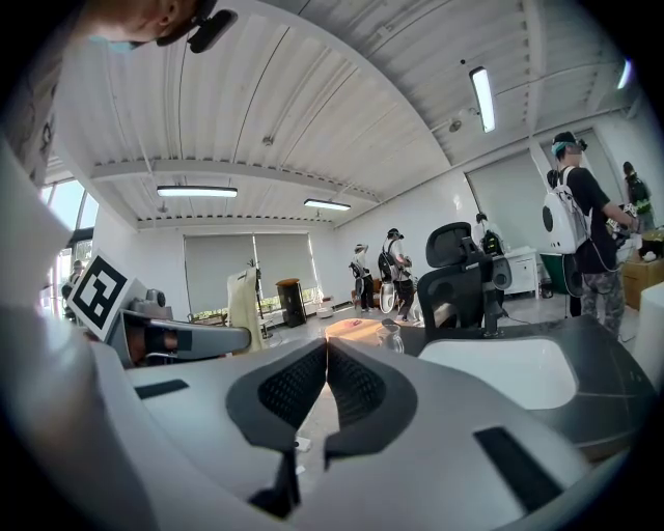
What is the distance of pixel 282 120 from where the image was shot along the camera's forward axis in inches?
54.46

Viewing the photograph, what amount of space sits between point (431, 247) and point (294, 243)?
13.540ft

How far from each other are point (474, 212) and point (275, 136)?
362.4 centimetres

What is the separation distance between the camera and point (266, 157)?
1.894 meters

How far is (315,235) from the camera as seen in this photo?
481.1cm

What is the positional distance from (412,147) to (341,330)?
9.788 ft

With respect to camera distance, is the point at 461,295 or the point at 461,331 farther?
the point at 461,295

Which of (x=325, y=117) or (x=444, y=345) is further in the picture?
(x=325, y=117)

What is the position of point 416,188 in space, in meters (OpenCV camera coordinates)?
(1.942, -1.752, 3.182)

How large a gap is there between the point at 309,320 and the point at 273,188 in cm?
309.0

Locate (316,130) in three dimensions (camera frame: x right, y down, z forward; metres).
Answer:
(-0.201, -1.693, 1.628)

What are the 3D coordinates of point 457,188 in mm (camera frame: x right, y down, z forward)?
(2554, -1553, 2543)

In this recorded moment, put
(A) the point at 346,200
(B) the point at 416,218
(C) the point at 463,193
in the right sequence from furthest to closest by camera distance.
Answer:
(A) the point at 346,200 > (B) the point at 416,218 > (C) the point at 463,193

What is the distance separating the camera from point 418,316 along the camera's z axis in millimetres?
2441

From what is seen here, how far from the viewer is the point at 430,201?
9.864 feet

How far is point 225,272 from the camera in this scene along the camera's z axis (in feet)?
10.914

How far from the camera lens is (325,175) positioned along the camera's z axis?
8.770 ft

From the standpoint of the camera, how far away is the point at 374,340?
1.252 metres

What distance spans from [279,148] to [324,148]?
639 mm

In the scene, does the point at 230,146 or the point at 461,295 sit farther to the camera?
the point at 230,146

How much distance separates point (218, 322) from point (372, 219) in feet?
14.742

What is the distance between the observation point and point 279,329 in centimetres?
337.5

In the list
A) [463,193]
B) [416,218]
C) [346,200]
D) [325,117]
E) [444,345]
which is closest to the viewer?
[444,345]
